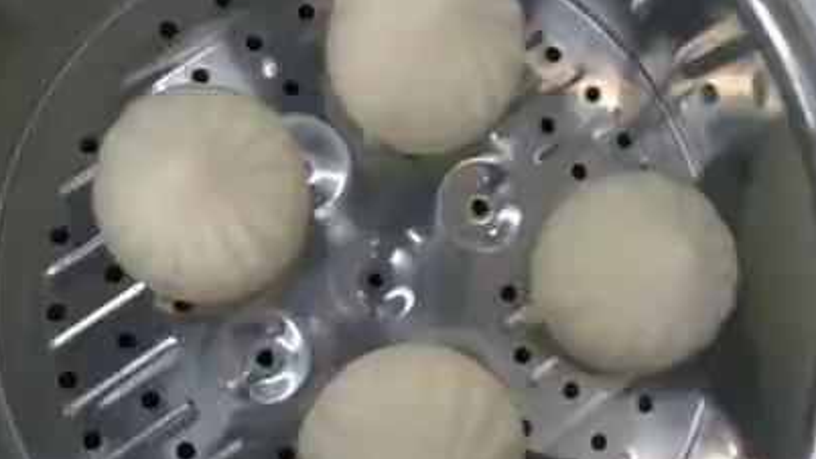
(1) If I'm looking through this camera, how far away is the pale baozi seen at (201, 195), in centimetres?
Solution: about 20.6 cm
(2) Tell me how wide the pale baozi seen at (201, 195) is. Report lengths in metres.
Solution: about 0.070 m
